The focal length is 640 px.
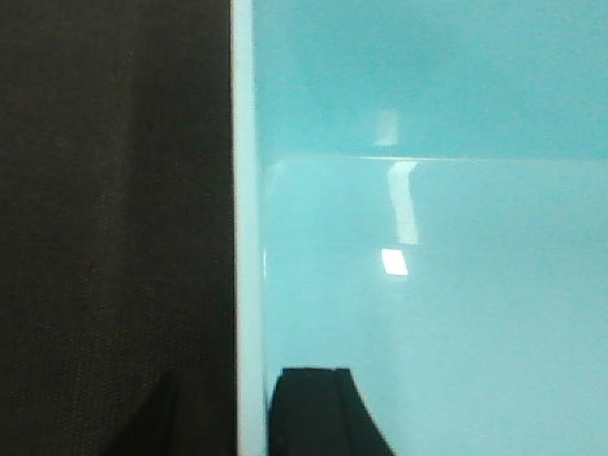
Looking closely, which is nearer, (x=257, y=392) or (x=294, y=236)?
(x=257, y=392)

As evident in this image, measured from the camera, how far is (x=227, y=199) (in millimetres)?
256

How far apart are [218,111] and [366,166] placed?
0.249ft

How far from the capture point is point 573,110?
0.232 m

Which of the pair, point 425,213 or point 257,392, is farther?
point 425,213

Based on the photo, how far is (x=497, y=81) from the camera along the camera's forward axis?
21.9 cm

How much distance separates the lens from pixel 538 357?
0.215 meters

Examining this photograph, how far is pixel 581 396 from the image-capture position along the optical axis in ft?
0.700

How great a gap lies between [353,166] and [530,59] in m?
0.066

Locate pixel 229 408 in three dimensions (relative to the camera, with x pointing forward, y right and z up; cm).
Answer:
(21.9, -2.6, -6.2)

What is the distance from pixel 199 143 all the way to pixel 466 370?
5.39 inches

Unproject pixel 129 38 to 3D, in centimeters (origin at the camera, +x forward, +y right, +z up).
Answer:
(28.4, -7.8, 8.5)

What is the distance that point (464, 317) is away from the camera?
0.712 ft

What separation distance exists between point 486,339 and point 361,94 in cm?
9.0

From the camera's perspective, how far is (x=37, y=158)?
258mm

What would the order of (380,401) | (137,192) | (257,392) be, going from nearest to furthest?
(257,392)
(380,401)
(137,192)

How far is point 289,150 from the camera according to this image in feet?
0.776

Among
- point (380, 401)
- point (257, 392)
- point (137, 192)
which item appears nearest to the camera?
point (257, 392)

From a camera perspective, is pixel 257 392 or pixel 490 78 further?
pixel 490 78

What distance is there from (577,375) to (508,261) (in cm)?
4.1

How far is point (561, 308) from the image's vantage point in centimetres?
22.2

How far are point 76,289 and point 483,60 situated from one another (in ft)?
0.541

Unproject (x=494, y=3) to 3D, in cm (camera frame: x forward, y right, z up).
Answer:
(19.6, 5.5, 6.6)
